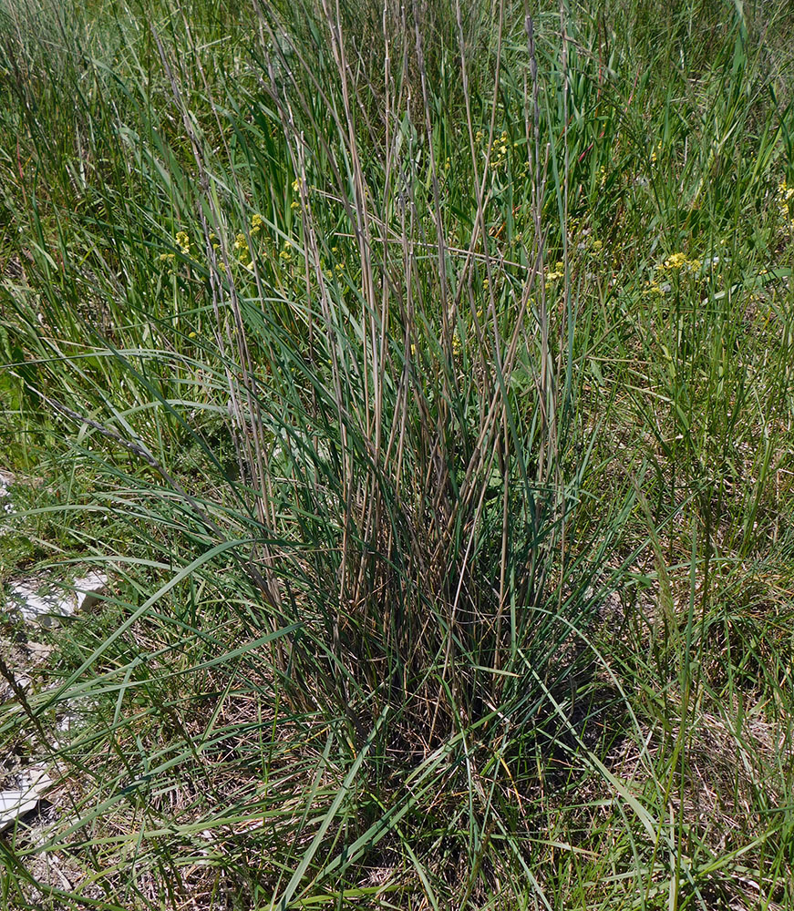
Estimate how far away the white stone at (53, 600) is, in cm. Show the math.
Edges: (12, 602), (106, 589)
Physical span ≈ 22.4 cm
Span in the image = √((106 - 12)² + (602 - 589)²) = 95 px
Focal length ≈ 810 px
Distance = focal length × physical span / span in the image = 810 × 22.4 / 95 = 191.0 cm
